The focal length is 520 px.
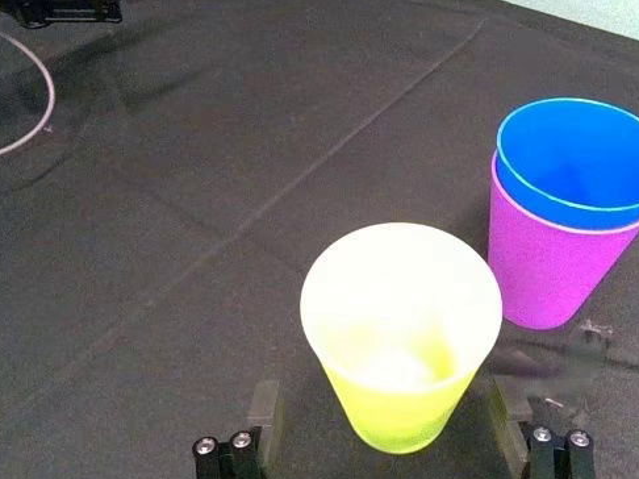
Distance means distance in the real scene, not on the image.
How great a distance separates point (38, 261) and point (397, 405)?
0.236 m

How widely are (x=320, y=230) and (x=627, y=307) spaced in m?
0.165

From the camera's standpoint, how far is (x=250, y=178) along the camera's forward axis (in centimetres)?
33.2

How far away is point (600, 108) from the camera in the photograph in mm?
202

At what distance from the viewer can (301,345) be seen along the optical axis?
251mm

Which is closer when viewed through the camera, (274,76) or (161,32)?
(274,76)

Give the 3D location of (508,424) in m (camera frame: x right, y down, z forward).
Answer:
(0.058, 0.057, 0.156)

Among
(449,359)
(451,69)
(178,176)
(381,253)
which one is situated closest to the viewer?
(381,253)

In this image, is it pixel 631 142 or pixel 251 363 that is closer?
pixel 631 142

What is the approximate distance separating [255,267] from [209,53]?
0.782ft

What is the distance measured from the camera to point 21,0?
286 millimetres

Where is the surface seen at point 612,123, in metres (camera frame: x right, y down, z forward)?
(0.119, -0.048, 0.202)

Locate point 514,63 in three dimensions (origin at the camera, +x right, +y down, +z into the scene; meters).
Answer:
(0.152, -0.137, 0.389)

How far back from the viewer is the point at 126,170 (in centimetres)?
34.7

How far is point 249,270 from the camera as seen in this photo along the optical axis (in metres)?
0.284

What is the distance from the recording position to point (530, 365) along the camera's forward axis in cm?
23.1

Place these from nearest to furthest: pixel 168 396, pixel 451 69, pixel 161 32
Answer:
pixel 168 396
pixel 451 69
pixel 161 32

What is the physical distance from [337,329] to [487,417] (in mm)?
82

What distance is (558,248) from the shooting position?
18.6 centimetres

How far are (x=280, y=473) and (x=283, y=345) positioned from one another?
59 millimetres

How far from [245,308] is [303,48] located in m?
0.256

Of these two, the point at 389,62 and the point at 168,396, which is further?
the point at 389,62

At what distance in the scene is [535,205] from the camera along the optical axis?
0.180 meters
